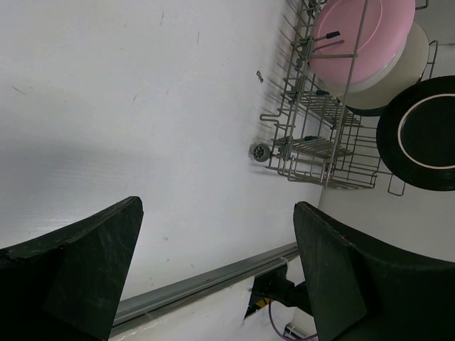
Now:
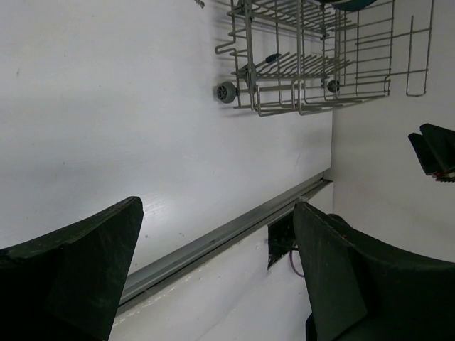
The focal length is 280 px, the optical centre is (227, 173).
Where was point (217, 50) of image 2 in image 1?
[262, 117]
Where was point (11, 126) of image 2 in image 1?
[113, 136]
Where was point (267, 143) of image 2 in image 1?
[272, 202]
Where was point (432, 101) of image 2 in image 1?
[406, 203]
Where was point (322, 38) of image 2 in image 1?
[331, 128]
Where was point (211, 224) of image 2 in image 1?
[214, 263]
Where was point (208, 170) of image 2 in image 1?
[227, 213]
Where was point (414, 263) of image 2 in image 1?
on the gripper
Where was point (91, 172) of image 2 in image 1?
[149, 190]
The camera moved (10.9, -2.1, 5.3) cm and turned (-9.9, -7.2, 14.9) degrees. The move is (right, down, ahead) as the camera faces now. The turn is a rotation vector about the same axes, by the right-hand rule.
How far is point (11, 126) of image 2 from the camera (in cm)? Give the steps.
Match in image 1: (113, 136)
Lens distortion: small
With the camera's turn undone = (113, 136) rotated by (9.9, 7.2, -14.9) degrees = (138, 115)
Parallax in x = 138 - 11 = 127 px
Pixels from centre = 138 - 227 = -89 px
Depth = (focal length · move right - pixels from centre · move ahead) / parallax = (280 · 10.9 - (-89) · 5.3) / 127 = (3052 - (-471.7)) / 127 = 3523.7 / 127 = 27.7 cm
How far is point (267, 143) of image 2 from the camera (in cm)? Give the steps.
Match in image 1: (272, 202)
Lens distortion: small
With the camera's turn undone = (272, 202) rotated by (9.9, 7.2, -14.9) degrees = (309, 136)
Parallax in x = 309 - 267 = 42 px
Pixels from centre = 309 - 227 = 82 px
Depth = (focal length · move right - pixels from centre · move ahead) / parallax = (280 · 10.9 - 82 · 5.3) / 42 = (3052 - 434.6) / 42 = 2617.4 / 42 = 62.3 cm
